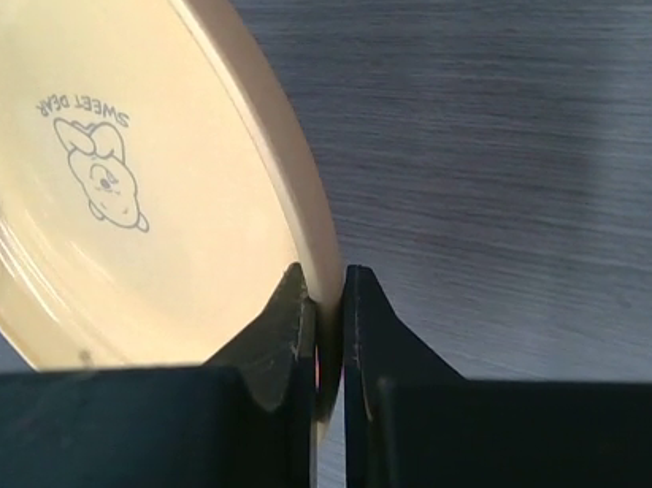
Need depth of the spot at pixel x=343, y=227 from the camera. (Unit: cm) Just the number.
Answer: 32.1
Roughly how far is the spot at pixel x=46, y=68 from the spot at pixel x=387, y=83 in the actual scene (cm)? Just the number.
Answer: 17.3
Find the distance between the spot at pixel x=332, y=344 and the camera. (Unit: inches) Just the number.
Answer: 4.8
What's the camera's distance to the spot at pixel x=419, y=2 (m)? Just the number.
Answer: 0.295
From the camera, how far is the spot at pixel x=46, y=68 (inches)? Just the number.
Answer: 6.9
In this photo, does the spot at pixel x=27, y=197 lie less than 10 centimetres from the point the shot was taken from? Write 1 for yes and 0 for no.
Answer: 0
